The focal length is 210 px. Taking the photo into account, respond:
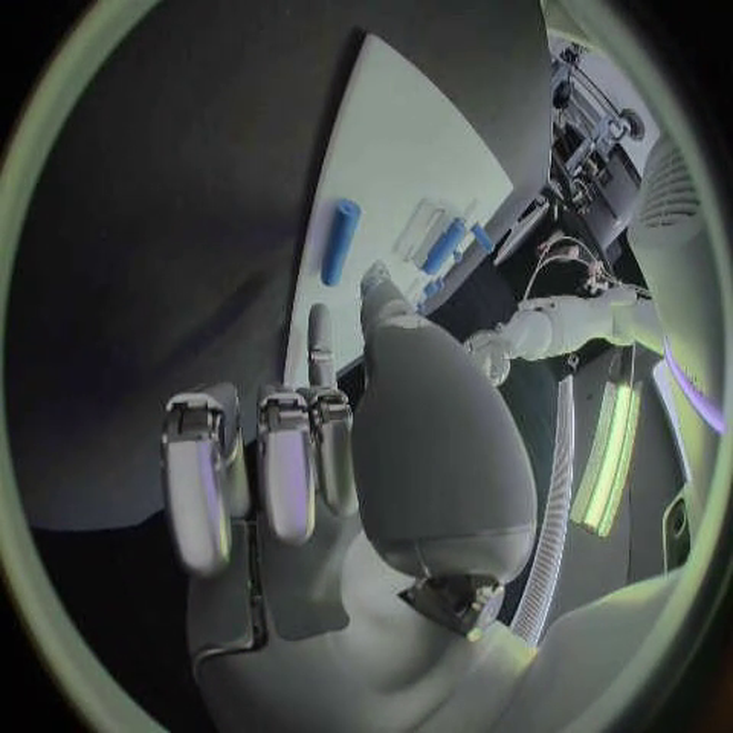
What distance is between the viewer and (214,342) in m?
0.12

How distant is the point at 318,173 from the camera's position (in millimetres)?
86

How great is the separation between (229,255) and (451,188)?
197mm

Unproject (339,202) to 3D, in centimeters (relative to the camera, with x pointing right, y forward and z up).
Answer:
(-1.2, 10.1, 7.3)

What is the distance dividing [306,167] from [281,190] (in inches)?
0.59

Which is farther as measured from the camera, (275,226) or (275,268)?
(275,268)

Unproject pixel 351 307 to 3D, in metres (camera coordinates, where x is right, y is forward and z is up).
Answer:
(-0.010, 0.230, 0.053)

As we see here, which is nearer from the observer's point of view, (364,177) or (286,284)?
(364,177)

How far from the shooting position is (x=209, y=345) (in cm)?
12.1

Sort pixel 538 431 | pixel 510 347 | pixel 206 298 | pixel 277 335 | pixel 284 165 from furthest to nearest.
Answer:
pixel 538 431, pixel 510 347, pixel 277 335, pixel 206 298, pixel 284 165

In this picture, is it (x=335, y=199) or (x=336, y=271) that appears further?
(x=336, y=271)

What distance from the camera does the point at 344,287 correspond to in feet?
0.61

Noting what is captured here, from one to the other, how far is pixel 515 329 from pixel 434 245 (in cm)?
32.1

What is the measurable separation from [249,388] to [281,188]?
7.04 inches

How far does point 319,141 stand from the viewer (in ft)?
0.24

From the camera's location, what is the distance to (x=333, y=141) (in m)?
0.07

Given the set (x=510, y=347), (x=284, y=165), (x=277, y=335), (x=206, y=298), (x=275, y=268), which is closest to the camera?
(x=284, y=165)

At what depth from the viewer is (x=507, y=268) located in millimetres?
1569

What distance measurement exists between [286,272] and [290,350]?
92 millimetres

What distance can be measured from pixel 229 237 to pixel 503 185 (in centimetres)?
36.1

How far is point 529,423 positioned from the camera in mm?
1554

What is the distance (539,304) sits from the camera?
0.36 metres

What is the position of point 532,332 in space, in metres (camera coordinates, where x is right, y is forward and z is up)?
(0.373, 0.353, 0.059)
